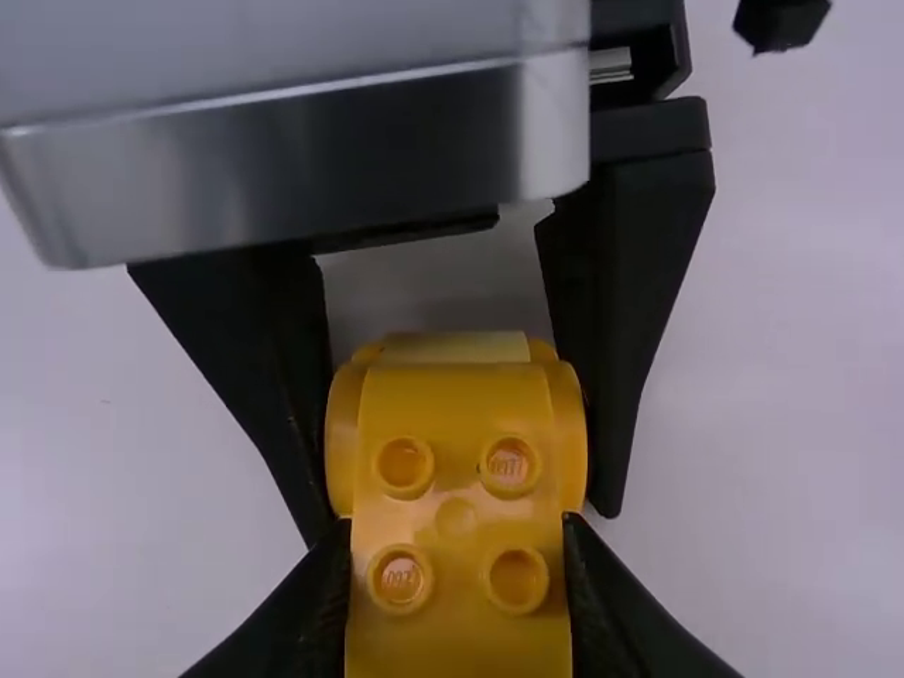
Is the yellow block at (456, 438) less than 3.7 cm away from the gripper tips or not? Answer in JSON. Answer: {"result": true}
